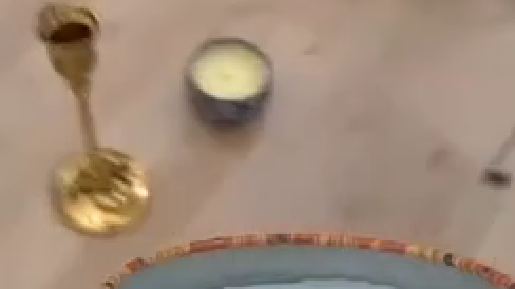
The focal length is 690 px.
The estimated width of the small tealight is 0.060 metres.
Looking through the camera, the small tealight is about 0.493 metres away.
